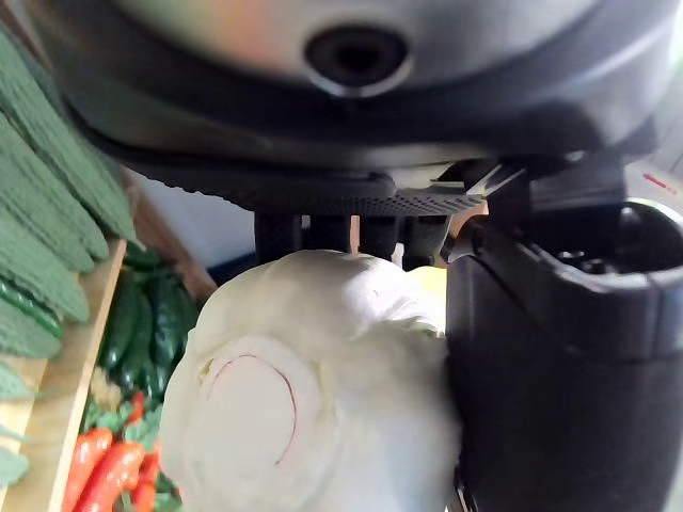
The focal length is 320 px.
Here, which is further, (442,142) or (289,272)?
(289,272)

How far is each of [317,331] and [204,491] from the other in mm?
50

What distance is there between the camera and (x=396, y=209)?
0.089m

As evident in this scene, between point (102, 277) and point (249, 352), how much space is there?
51.0 cm

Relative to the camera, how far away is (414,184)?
63 mm

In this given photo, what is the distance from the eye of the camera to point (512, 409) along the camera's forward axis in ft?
0.196

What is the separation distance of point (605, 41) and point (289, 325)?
2.93 inches

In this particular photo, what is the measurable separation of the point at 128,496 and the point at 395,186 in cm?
55.5

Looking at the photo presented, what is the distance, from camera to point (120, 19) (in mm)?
34

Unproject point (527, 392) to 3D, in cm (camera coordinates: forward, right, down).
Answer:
(5.6, 3.0, 2.1)

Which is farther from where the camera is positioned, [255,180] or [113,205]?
[113,205]

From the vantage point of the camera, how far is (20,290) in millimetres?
340

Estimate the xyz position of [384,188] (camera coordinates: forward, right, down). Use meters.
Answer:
(0.061, 0.005, -0.016)

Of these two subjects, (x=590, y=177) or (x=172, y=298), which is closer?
(x=590, y=177)

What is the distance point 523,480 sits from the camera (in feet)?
0.197

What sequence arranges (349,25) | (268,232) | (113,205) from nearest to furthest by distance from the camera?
(349,25) → (268,232) → (113,205)

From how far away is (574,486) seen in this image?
0.051 metres

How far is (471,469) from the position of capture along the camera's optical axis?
7.4cm

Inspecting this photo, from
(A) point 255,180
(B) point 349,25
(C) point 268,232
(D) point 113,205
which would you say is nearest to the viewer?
(B) point 349,25

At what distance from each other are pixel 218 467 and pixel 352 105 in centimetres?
8.4

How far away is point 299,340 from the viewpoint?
77mm

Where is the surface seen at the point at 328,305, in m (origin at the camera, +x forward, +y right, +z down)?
(0.081, -0.007, 0.008)

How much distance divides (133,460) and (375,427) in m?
0.512
